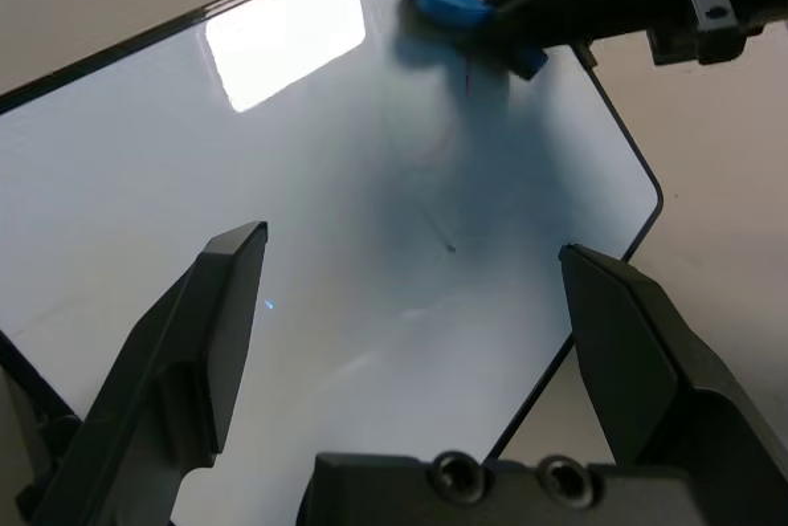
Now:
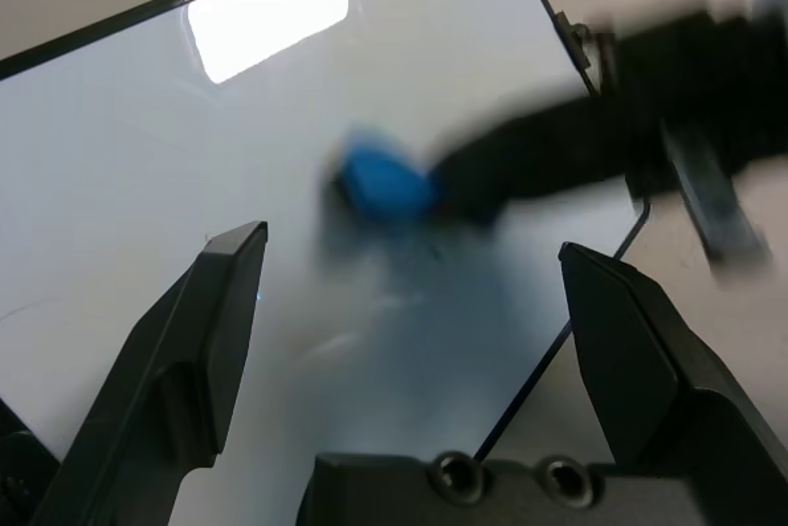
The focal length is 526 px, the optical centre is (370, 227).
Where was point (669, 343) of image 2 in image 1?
on the gripper
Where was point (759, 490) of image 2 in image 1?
on the gripper
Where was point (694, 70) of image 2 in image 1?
moved
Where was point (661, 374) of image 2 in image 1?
on the gripper
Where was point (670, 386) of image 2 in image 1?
on the gripper
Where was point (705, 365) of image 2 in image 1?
on the gripper
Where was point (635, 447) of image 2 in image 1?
on the gripper
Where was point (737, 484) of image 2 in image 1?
on the gripper
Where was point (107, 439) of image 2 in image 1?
on the gripper
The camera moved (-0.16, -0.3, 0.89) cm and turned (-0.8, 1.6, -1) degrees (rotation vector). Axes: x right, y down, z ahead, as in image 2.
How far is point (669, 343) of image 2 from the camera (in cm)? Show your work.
In image 1: it moves with the camera, so can't triangulate
Depth ≈ 8.3 cm
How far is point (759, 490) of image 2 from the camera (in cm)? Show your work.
In image 1: it moves with the camera, so can't triangulate
Depth ≈ 6.9 cm
